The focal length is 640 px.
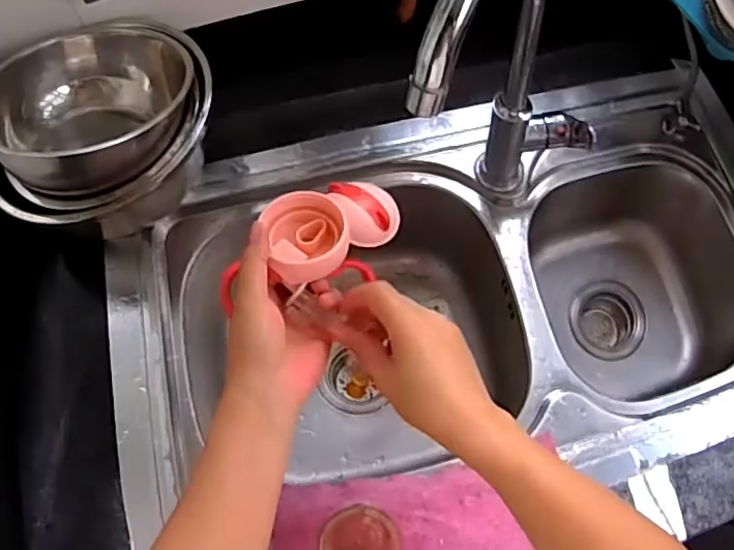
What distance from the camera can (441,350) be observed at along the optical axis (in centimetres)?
40.9

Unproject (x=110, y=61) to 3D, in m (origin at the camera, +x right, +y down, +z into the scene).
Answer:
(-0.259, -0.218, 0.584)

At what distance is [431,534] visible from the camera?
1.809 ft

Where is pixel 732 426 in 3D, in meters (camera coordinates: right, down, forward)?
(0.388, 0.162, 0.577)

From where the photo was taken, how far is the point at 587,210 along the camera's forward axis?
31.95 inches

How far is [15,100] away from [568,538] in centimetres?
64.2

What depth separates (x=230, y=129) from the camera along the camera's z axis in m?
0.73

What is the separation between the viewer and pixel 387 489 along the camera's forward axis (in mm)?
567

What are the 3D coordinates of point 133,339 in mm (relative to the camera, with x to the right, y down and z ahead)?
(-242, 70, 633)

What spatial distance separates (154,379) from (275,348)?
0.26 meters

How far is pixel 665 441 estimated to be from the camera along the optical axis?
0.57 meters

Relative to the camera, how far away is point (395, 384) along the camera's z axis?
1.368 feet

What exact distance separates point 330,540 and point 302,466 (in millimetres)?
236

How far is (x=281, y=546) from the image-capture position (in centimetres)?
54.8

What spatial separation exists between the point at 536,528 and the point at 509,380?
0.38 meters

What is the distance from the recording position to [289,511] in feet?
1.86

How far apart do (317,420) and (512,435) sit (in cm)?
44.1
